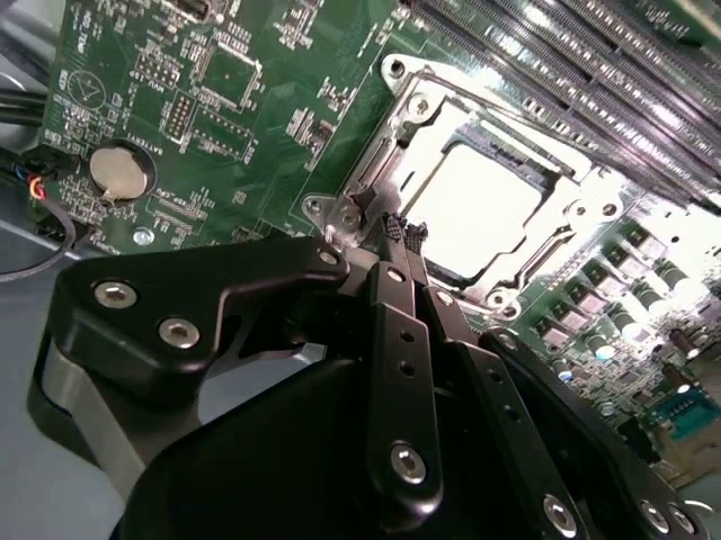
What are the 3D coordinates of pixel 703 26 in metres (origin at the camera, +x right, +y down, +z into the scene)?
(0.085, -0.059, 0.108)

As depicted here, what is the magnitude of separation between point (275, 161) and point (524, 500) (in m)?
0.129

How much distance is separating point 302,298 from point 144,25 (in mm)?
102

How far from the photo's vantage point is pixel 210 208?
16.9cm

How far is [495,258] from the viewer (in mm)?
169

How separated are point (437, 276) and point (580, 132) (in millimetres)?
71

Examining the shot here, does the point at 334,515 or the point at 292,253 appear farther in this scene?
the point at 292,253

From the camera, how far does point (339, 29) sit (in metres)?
0.136

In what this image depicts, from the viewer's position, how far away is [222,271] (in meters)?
0.091

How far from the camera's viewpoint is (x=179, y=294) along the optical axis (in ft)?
0.261

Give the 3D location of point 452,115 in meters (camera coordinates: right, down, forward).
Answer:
(0.030, -0.048, 0.142)

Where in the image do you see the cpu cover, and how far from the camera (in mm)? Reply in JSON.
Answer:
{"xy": [570, 221], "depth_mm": 162}

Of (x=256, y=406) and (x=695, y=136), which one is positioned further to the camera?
(x=695, y=136)

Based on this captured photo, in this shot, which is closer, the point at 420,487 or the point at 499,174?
the point at 420,487

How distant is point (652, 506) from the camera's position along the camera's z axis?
78mm

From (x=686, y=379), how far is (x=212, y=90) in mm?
231

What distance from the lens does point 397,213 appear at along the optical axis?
6.27 inches

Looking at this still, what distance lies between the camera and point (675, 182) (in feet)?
0.511
